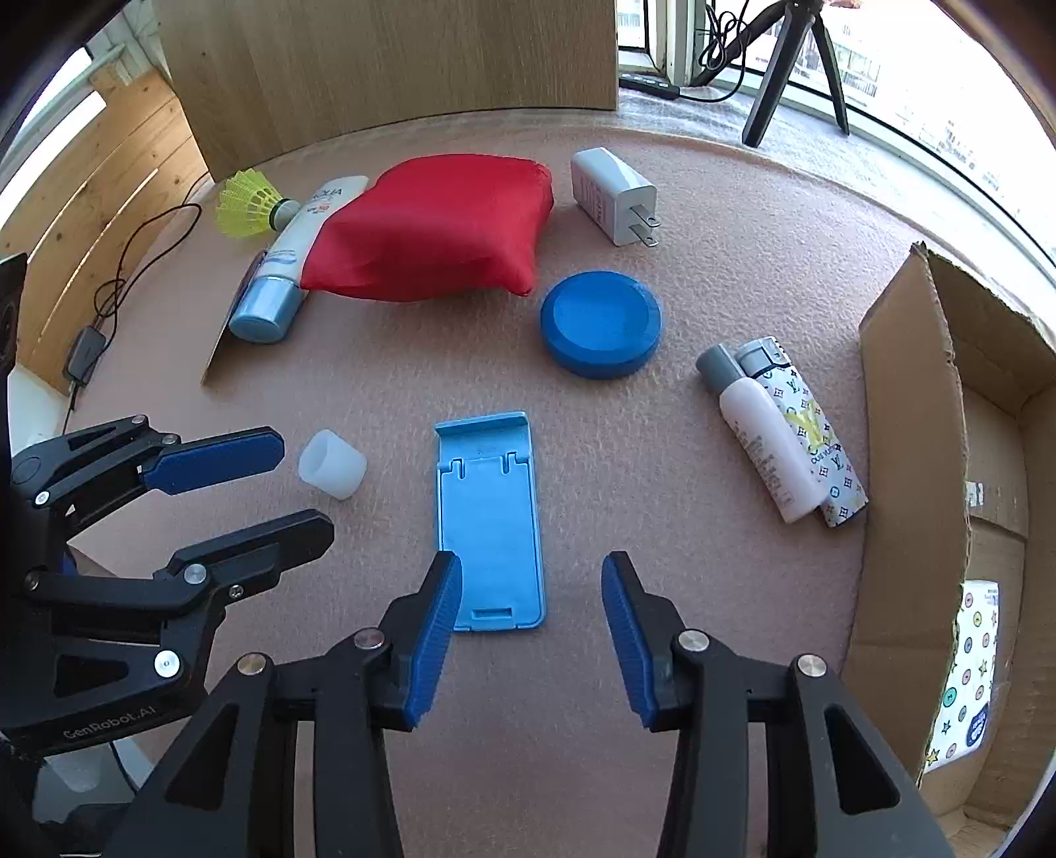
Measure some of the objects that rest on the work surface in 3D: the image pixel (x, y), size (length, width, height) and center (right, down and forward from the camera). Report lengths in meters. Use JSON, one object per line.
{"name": "small white bottle", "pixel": [760, 428], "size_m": [0.070, 0.018, 0.020], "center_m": [0.083, 0.000, 0.133]}

